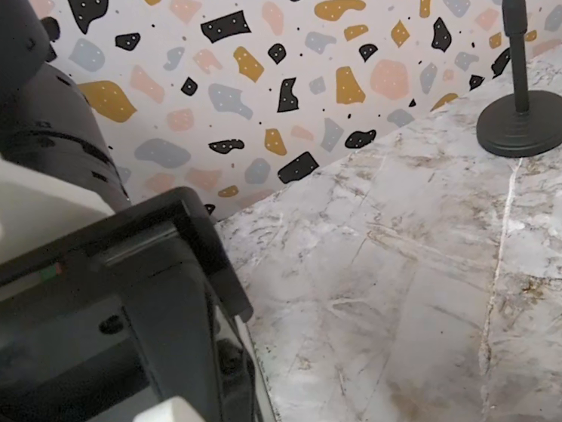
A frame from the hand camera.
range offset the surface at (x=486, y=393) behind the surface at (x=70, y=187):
20 centimetres
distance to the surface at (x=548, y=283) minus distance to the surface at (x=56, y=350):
25 centimetres
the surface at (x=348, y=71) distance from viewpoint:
72 centimetres
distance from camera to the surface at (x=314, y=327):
49 centimetres
